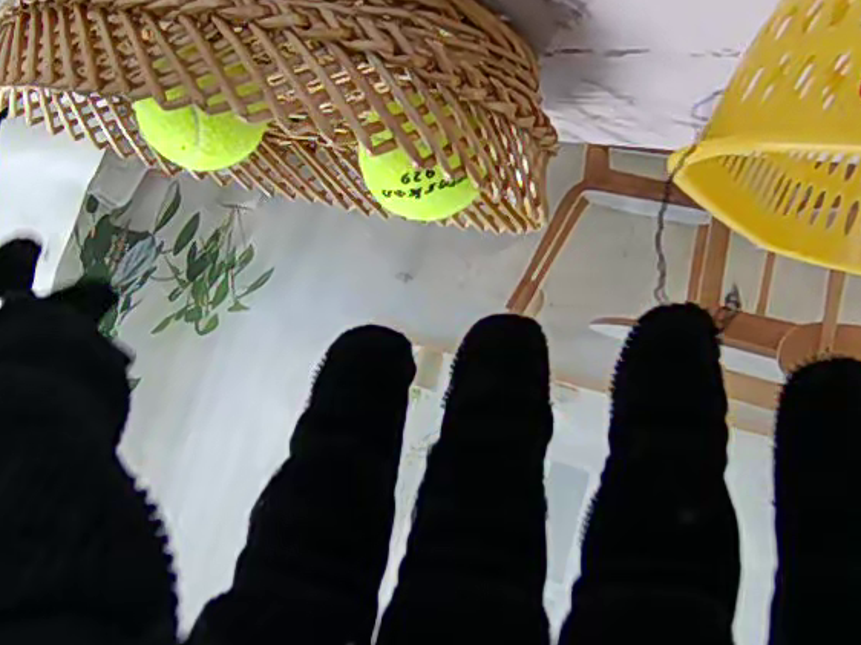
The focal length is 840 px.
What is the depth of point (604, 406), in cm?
71.6
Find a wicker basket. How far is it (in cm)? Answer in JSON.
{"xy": [302, 37], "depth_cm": 28.0}
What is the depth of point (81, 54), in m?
0.309
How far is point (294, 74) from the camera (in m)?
0.279
